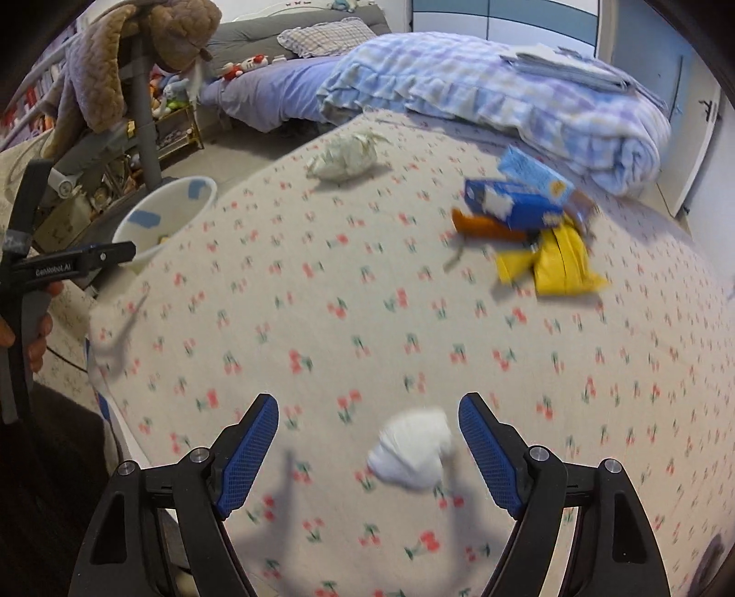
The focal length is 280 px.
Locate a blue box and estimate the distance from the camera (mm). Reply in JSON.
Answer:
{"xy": [514, 202], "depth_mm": 181}

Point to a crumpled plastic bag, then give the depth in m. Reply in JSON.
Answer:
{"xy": [344, 154], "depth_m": 0.255}

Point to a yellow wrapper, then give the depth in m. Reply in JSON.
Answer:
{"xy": [558, 264], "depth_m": 0.193}

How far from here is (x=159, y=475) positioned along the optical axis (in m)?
0.060

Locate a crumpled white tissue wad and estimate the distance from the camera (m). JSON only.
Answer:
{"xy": [410, 452], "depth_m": 0.123}

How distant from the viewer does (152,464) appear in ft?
0.422

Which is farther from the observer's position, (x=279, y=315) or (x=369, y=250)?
(x=369, y=250)

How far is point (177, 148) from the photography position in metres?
1.150

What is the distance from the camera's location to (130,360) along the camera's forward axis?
171mm

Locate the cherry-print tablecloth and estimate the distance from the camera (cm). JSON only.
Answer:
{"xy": [367, 298], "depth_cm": 19.7}

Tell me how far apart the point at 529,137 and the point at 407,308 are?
0.334 metres

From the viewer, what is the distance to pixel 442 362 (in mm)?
169

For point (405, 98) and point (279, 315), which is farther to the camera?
point (405, 98)

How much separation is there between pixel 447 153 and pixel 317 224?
0.226 meters

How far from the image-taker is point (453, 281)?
204 millimetres

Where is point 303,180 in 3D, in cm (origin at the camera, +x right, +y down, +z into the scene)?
(-7.6, -16.5, 29.2)

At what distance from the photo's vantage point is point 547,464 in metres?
0.064

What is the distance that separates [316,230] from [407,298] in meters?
0.108

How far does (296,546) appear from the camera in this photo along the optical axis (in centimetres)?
11.1

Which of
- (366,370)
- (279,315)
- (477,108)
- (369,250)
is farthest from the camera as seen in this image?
(477,108)

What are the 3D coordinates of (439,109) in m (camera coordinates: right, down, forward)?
(0.113, -0.345, 0.353)

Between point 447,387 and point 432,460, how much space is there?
0.051 metres
